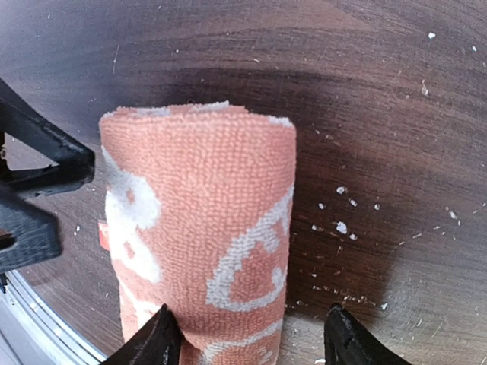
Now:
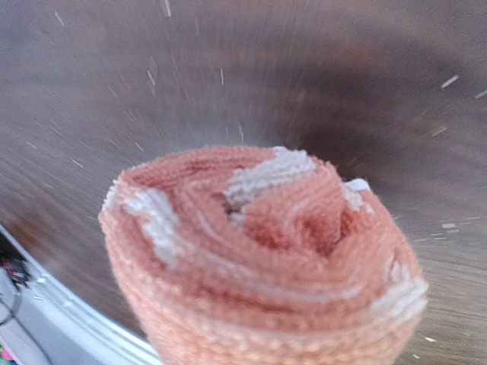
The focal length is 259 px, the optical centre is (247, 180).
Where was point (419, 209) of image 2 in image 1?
[415, 194]
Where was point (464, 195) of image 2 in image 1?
[472, 175]
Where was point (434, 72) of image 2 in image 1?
[414, 25]
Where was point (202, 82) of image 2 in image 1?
[159, 59]
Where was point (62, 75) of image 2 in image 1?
[44, 69]
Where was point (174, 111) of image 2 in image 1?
[131, 91]
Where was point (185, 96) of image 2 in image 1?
[142, 75]
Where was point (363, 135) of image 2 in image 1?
[332, 99]
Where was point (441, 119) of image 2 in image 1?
[430, 77]
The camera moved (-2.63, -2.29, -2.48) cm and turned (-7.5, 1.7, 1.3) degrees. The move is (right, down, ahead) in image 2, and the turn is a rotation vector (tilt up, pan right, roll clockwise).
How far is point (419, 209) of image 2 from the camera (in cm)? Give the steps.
Match in image 1: (415, 194)
Lens distortion: too large to triangulate
Estimated depth ≈ 11.5 cm
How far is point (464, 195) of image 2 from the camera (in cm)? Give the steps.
Match in image 1: (472, 175)
Lens distortion: too large to triangulate
Estimated depth ≈ 10.5 cm
